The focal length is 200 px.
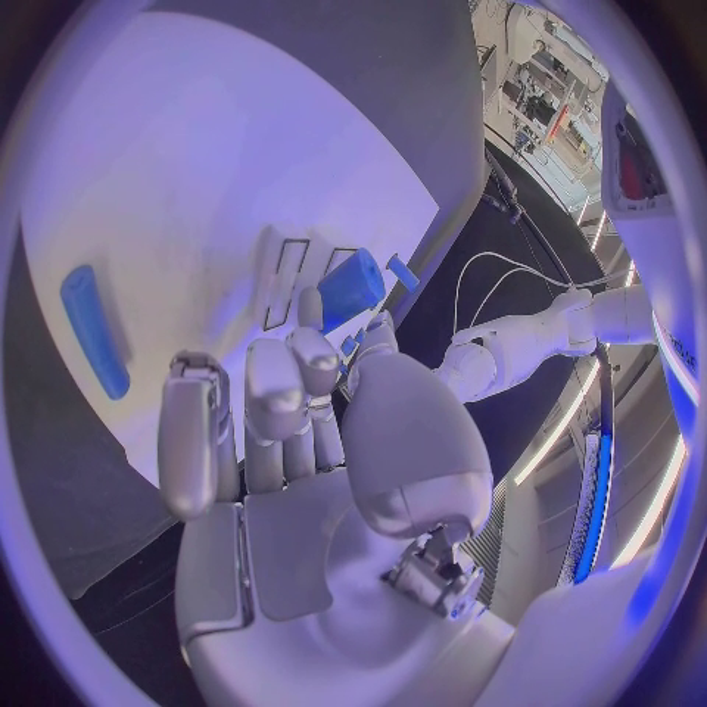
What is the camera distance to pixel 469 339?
316mm

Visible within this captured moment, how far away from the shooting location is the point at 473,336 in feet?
1.035

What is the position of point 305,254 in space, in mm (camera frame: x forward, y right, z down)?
(117, -25, -49)

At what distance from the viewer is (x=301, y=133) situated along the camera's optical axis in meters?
0.070

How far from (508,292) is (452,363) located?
517mm

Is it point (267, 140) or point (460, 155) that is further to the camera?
point (460, 155)

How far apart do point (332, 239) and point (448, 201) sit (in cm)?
27.4

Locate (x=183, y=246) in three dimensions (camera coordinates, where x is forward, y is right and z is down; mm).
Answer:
(63, -69, -36)

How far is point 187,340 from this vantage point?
0.092 metres

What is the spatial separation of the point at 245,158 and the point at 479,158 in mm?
414

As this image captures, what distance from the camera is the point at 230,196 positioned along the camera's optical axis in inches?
2.65

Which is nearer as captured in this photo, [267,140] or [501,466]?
[267,140]

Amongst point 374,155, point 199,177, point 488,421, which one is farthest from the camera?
point 488,421

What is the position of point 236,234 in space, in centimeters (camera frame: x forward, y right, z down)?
(8.1, -5.3, -4.5)

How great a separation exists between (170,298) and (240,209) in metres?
0.047

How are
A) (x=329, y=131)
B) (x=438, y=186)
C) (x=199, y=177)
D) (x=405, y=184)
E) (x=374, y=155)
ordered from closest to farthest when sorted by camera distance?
(x=199, y=177)
(x=329, y=131)
(x=374, y=155)
(x=405, y=184)
(x=438, y=186)

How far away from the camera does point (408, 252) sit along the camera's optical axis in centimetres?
28.1

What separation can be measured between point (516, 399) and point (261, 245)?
3.839 feet

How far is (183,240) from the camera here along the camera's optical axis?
0.062 meters

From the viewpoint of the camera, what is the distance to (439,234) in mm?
363

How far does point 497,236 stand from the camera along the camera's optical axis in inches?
20.35

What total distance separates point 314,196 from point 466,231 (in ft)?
2.255
